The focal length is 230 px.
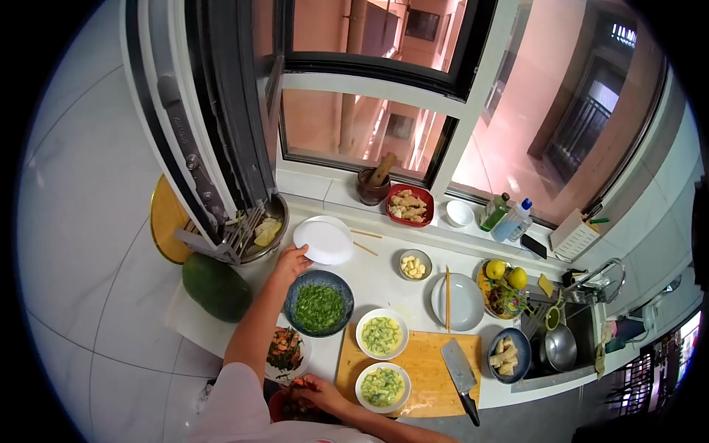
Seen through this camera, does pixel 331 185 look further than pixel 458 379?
Yes

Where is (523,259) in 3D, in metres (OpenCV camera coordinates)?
(0.668, 0.116, 0.779)

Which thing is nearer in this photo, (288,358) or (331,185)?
(288,358)

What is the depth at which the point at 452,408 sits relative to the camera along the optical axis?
19.30 inches

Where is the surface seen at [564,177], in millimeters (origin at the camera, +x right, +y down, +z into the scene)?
(1562, -424, 1215)

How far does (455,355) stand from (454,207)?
512 millimetres

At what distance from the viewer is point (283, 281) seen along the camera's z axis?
519 millimetres

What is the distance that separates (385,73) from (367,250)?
0.581 m

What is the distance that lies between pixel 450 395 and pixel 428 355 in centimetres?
15.7

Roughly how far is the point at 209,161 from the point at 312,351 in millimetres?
562

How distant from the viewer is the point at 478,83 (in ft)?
1.491

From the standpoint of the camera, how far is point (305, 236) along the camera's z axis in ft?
2.167

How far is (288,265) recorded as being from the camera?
0.554 m

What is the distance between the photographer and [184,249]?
0.522 m

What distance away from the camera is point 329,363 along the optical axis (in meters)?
0.553

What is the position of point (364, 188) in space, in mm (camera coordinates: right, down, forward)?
(-2, -147, 763)

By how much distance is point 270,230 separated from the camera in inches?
26.95

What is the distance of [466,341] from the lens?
0.626 m

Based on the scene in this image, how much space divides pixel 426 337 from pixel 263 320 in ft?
1.546

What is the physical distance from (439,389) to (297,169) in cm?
92.9
